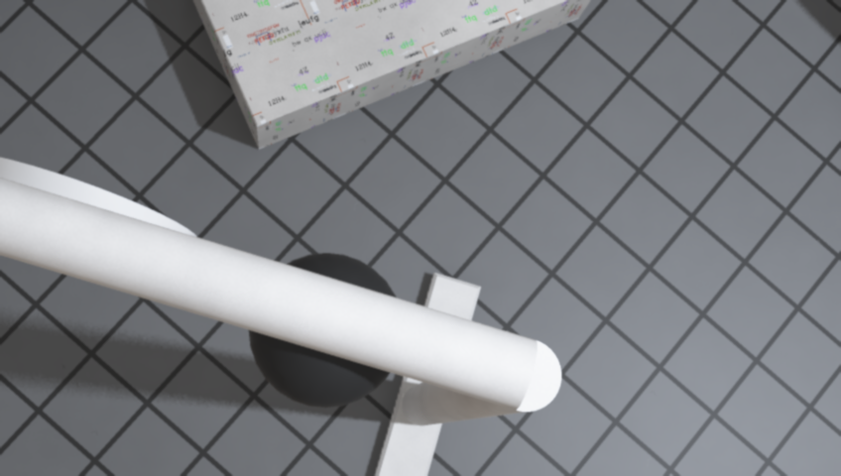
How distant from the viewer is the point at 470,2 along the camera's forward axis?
73.4 cm

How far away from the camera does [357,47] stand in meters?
0.722

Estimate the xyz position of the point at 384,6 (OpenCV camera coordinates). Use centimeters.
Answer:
(-2.2, -13.8, 72.8)

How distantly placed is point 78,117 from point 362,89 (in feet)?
0.585

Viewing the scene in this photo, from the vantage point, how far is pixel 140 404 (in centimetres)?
73.2

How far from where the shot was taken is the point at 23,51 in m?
0.759

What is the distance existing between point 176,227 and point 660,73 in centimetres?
43.0

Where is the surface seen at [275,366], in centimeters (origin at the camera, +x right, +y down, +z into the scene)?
(-5.1, 4.5, 43.1)

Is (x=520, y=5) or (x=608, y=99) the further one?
(x=608, y=99)

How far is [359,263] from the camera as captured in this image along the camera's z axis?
0.445m

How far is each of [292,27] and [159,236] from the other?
341 millimetres

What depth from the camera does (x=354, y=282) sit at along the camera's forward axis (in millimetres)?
433

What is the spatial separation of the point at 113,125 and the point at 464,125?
219 mm

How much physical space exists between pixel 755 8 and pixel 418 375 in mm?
507

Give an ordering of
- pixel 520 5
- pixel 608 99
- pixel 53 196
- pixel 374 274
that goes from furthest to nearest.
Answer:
1. pixel 608 99
2. pixel 520 5
3. pixel 374 274
4. pixel 53 196

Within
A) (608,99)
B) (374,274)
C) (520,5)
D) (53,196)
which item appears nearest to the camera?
(53,196)

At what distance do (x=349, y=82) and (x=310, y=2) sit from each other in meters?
0.054

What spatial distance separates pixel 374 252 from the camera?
0.762 meters

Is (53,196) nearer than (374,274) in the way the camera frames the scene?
Yes

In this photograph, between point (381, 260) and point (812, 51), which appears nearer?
point (381, 260)

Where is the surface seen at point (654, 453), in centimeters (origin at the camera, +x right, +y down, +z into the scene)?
(14.5, 13.4, 76.0)

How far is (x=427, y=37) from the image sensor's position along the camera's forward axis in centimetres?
72.8

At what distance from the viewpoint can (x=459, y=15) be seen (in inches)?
28.83
